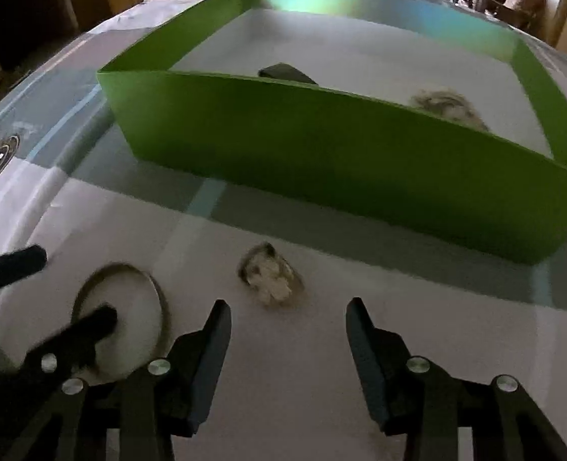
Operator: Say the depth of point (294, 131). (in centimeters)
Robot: Approx. 13.1 cm
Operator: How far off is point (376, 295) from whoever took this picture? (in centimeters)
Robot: Approx. 14.3 cm
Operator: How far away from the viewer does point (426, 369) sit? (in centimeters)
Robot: Approx. 7.2 cm
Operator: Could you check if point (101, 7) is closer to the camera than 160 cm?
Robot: No
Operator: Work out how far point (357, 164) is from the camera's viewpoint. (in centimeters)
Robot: Approx. 13.5 cm
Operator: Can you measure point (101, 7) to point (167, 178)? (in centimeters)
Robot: Approx. 391.1 cm
